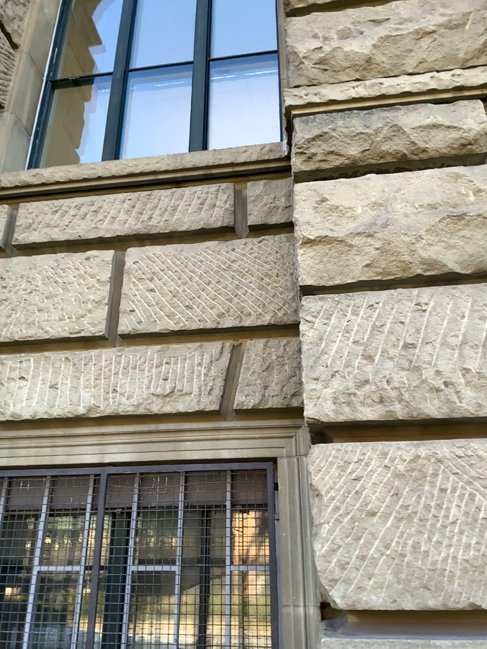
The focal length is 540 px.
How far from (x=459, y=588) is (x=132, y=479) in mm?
1307

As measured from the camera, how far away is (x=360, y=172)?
212 cm

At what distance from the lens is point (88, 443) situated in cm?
222

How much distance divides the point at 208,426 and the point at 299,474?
0.41m

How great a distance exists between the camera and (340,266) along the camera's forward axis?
6.29 ft

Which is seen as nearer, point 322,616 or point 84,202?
point 322,616

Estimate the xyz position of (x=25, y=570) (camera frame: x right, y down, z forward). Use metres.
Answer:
(-0.83, 0.97, 2.06)

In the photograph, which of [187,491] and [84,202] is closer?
[187,491]

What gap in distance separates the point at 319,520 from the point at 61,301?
5.00 ft

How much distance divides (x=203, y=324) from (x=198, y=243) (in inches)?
16.2

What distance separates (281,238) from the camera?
95.1 inches

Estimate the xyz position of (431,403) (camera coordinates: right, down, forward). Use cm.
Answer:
(57, 26, 161)

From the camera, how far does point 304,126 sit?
7.20 ft

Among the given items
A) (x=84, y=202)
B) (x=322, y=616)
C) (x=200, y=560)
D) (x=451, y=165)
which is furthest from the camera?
(x=84, y=202)

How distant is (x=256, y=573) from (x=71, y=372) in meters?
1.13

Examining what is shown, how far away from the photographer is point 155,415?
2.17m

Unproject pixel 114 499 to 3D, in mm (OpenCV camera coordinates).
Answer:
(-529, 750, 2217)

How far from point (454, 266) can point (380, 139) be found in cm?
59

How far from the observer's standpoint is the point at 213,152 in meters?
2.67

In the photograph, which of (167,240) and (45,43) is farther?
(45,43)

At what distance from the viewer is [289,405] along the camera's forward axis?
2.09 metres

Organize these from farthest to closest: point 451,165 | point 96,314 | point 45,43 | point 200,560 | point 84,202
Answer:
1. point 45,43
2. point 84,202
3. point 96,314
4. point 200,560
5. point 451,165

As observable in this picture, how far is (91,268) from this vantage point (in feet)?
8.19
